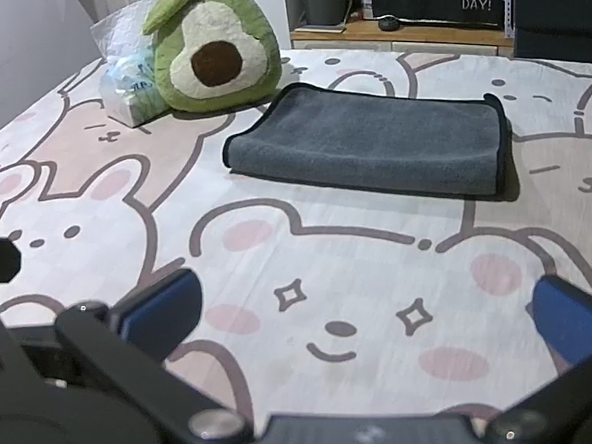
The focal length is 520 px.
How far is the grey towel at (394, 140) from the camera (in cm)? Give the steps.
Actual size ≈ 30.4 cm
Endpoints: (245, 131), (508, 147)
Apparent size = √((508 − 245)² + (147 − 131)²) = 263 px
Depth = focal length × actual size / apparent size = 520 × 30.4 / 263 = 60.1 cm
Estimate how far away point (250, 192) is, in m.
0.528
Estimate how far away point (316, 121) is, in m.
0.619
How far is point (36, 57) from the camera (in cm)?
109.2
